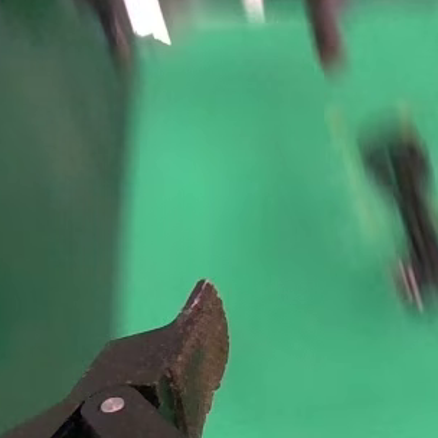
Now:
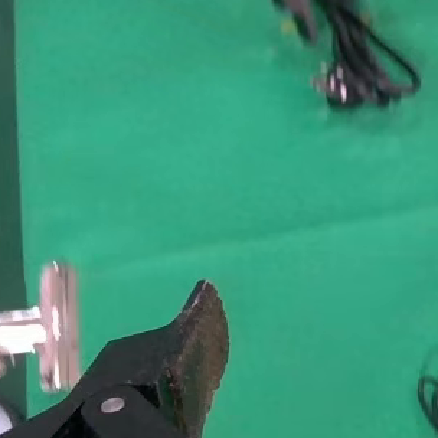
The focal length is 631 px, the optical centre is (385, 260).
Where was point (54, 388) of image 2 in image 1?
out of view
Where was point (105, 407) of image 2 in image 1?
on the gripper
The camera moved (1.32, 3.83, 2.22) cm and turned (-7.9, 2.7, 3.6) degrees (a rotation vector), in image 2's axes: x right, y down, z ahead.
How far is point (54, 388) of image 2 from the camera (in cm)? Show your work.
Match in image 1: out of view, so can't triangulate
Depth ≈ 32.7 cm
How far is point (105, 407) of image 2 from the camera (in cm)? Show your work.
Match in image 1: it moves with the camera, so can't triangulate
Depth ≈ 9.8 cm
